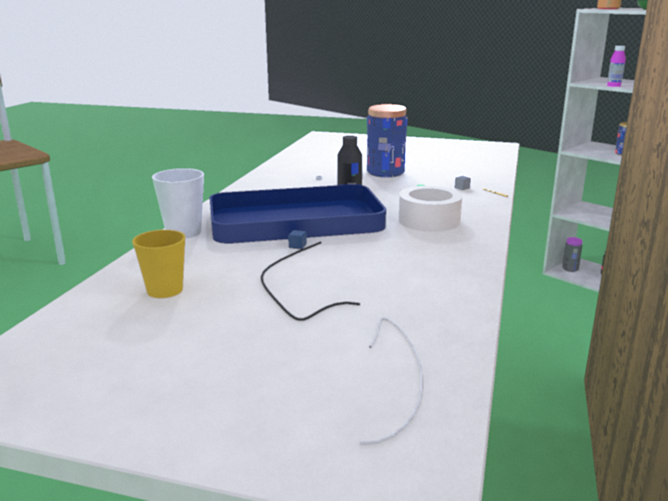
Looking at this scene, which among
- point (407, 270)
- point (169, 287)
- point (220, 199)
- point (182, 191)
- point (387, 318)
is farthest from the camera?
point (220, 199)

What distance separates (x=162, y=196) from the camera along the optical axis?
102.5 centimetres

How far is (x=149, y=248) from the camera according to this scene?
32.16 inches

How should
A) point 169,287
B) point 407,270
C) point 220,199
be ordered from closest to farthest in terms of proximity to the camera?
1. point 169,287
2. point 407,270
3. point 220,199

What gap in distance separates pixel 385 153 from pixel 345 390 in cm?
79.0

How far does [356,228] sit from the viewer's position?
1.07m

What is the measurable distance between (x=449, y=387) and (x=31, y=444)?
0.40 metres

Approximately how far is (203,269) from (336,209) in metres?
0.33

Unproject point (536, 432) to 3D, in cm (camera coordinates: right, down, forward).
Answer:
(52.2, 47.1, 166.6)

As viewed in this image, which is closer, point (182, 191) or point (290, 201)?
point (182, 191)

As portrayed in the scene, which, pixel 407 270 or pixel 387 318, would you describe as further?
pixel 407 270

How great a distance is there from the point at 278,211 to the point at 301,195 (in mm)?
65

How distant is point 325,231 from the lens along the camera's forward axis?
1.06 metres

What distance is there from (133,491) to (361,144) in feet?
4.07

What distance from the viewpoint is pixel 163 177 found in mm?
1067

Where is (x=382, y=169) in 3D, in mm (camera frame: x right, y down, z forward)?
(102, -172, 1377)

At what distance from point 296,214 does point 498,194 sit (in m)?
0.41

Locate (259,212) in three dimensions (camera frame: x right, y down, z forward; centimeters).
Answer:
(-13.5, -6.9, 116.8)

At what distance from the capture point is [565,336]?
2124 mm

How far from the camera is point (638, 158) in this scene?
4.612 ft

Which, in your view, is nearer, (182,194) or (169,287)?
(169,287)

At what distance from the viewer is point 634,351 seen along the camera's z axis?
1236mm

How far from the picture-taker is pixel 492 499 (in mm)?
1450
